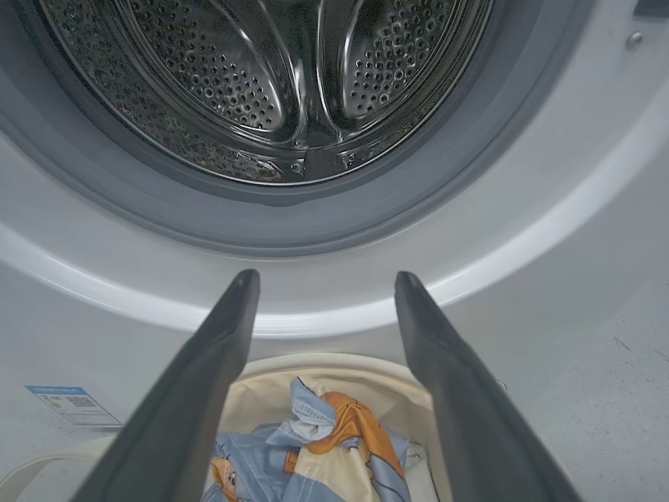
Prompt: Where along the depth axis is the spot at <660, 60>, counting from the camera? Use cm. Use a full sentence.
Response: From the lens, the spot at <660, 60> is about 17 centimetres away.

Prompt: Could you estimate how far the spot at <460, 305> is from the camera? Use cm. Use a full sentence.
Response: Seen from the camera, the spot at <460, 305> lies at a depth of 28 centimetres.

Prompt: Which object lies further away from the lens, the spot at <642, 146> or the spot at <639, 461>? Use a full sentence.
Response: Comparing the spot at <639, 461> and the spot at <642, 146>, the more distant object is the spot at <639, 461>.

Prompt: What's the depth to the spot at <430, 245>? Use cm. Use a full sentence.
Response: The distance between the lens and the spot at <430, 245> is 27 centimetres.

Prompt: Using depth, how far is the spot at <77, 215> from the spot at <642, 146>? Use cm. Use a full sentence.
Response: The vector from the spot at <77, 215> to the spot at <642, 146> has a length of 37 centimetres.

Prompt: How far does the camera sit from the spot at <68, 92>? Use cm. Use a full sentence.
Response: The distance from the camera to the spot at <68, 92> is 22 centimetres.

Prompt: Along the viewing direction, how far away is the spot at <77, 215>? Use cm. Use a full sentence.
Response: The spot at <77, 215> appears at a camera distance of 24 centimetres.

